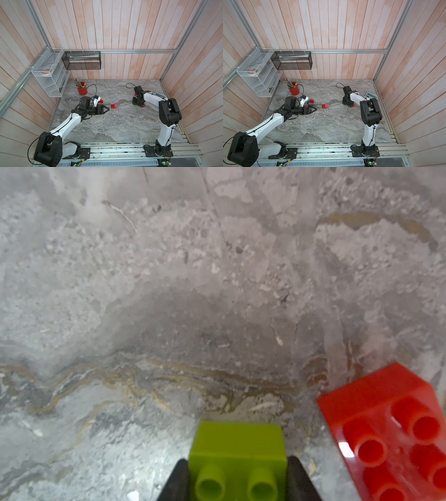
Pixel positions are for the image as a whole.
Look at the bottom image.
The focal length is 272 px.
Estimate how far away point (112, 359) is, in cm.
10.6
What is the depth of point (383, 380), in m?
0.09
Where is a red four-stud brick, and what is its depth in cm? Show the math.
Pixel: (395, 443)
Edges: (346, 465), (445, 420)
Apparent size = sqrt((445 - 346)^2 + (465 - 420)^2) = 109 px
Real size: about 3.2 cm
Distance from the camera = focal length * real size / apparent size = 272 * 3.2 / 109 = 8.0 cm
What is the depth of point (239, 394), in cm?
10.5
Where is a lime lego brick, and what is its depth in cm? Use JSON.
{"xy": [239, 484], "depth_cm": 8.4}
